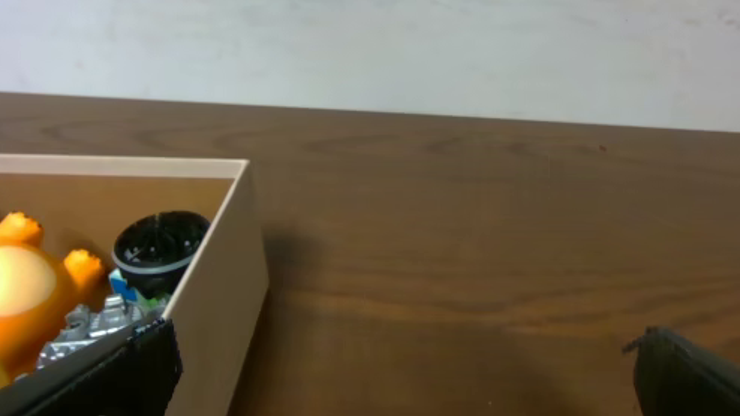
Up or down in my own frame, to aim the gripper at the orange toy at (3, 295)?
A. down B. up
A
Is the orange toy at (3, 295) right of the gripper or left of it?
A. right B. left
B
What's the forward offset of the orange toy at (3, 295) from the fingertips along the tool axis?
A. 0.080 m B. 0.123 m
B
